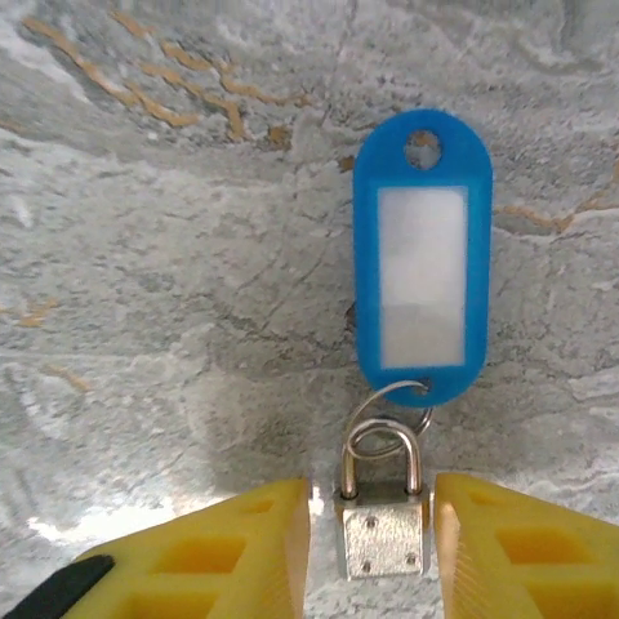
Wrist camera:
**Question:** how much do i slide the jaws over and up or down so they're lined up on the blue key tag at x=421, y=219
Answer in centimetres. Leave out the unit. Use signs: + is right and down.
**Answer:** (0.8, -5.0)

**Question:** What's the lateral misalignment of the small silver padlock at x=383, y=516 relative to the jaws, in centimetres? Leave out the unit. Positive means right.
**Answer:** 0.2

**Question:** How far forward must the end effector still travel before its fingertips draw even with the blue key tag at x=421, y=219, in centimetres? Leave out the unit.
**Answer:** 1.2

